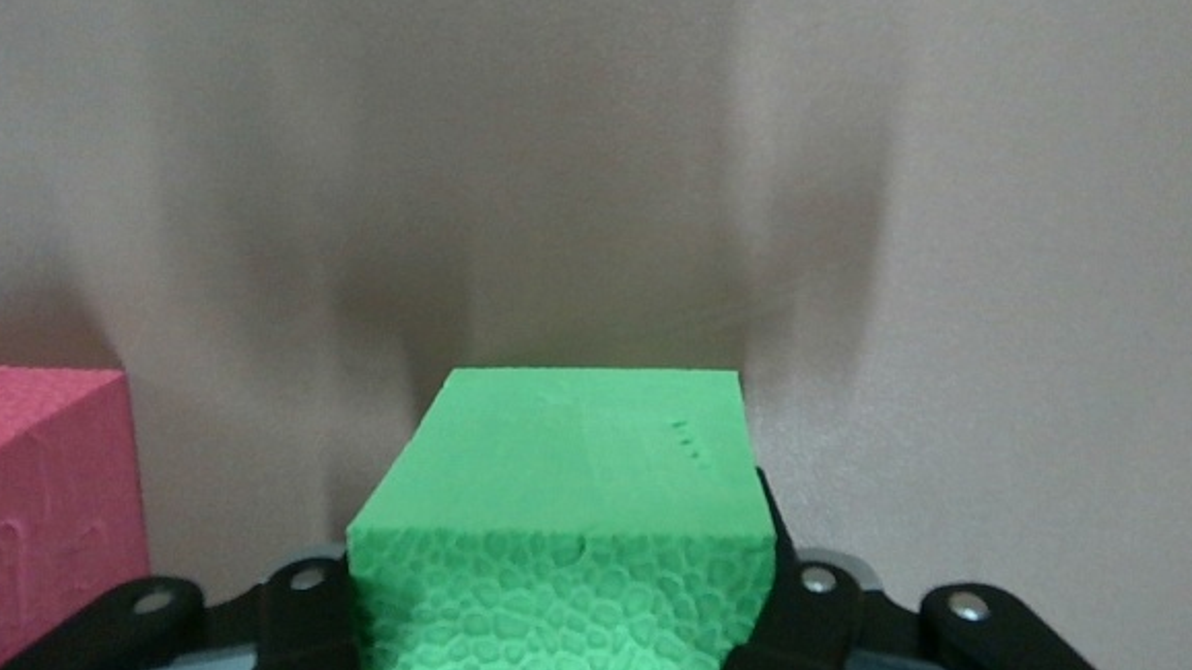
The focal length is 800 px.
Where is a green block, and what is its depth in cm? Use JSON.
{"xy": [561, 553], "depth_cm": 10.5}
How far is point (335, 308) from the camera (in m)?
0.164
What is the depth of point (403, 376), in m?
0.167
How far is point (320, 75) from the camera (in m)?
0.153
